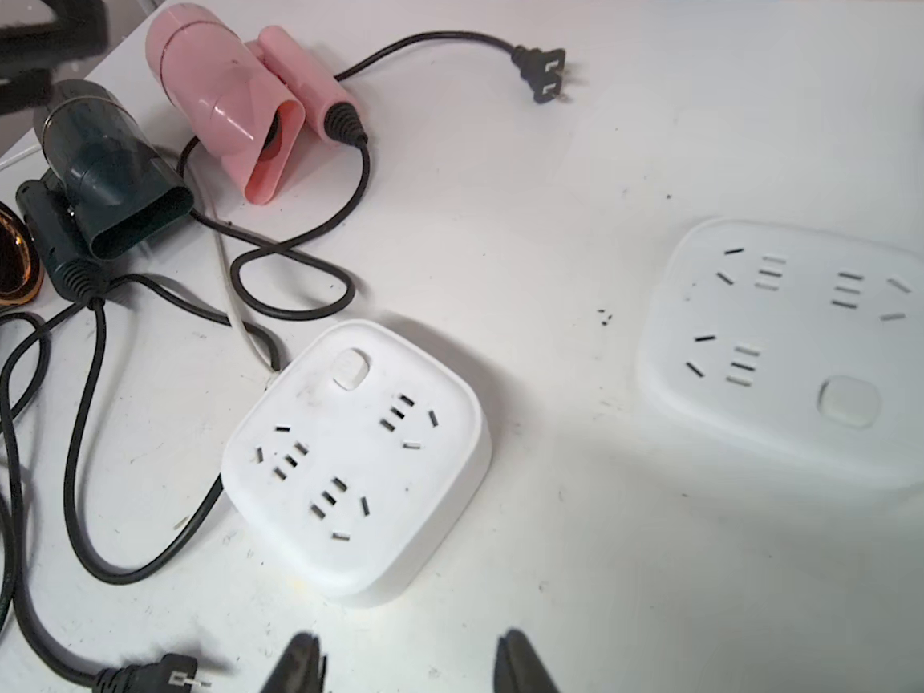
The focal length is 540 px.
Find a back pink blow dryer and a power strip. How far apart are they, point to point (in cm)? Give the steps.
Back pink blow dryer: at (246, 93), depth: about 34.4 cm
Power strip: at (358, 451), depth: about 22.2 cm
Gap across the image: about 20.8 cm
Depth gap = 34.4 - 22.2 = 12.2 cm
Total distance = sqrt(gap across the image^2 + depth gap^2) = sqrt(20.8^2 + 12.2^2) = 24.1 cm
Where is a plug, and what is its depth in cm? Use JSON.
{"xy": [145, 691], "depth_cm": 21.1}
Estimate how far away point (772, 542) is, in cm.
19.2
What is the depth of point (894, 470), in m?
0.167
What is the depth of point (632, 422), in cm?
22.7
